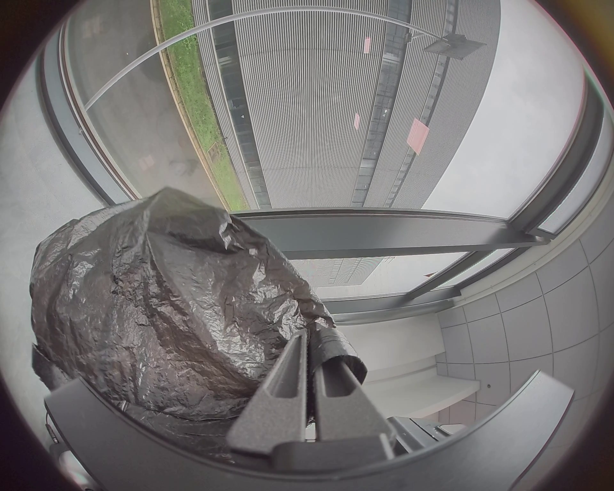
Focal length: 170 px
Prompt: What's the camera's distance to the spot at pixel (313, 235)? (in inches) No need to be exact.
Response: 23

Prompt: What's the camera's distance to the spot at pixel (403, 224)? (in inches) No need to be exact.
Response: 25

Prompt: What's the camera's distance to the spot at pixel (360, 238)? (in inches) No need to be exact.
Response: 23

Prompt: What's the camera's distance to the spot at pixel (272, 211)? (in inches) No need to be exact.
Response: 23

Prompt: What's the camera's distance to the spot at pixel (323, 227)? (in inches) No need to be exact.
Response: 23

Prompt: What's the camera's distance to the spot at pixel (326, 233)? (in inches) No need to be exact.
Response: 23

